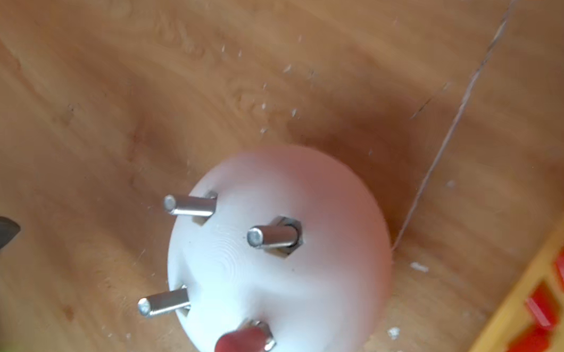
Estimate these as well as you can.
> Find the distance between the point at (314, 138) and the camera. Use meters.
About 0.267 m.
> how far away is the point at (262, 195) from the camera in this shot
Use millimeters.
Close to 154 mm.
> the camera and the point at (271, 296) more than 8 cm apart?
yes
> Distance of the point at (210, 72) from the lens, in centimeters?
About 31.7 cm from the camera.
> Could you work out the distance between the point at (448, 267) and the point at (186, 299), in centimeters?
approx 15.8 cm
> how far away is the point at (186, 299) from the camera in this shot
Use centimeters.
Roughly 15.6 cm.
